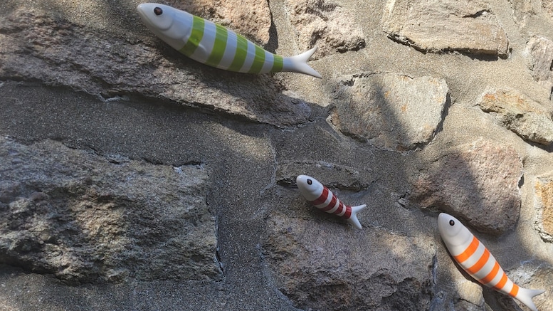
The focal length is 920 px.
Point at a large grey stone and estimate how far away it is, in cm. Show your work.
Position in the image: (349, 268)
Edges: (264, 250), (432, 285)
Size in pixels = √((432 − 264)² + (285 − 250)²) = 172 px
Actual size ≈ 27.4 cm
Distance = focal length × actual size ÷ size in pixels = 920 × 27.4 ÷ 172 = 146.6 cm
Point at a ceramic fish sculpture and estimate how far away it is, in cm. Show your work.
Position in the image: (217, 43)
Edges: (137, 11), (319, 76)
Size in pixels = √((319 − 137)² + (76 − 11)²) = 193 px
Actual size ≈ 28.6 cm
Distance = focal length × actual size ÷ size in pixels = 920 × 28.6 ÷ 193 = 136.3 cm
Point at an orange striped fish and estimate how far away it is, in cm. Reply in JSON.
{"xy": [480, 260], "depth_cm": 160.4}
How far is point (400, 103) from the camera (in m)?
1.612
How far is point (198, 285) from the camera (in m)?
1.338
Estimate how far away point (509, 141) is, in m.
1.757
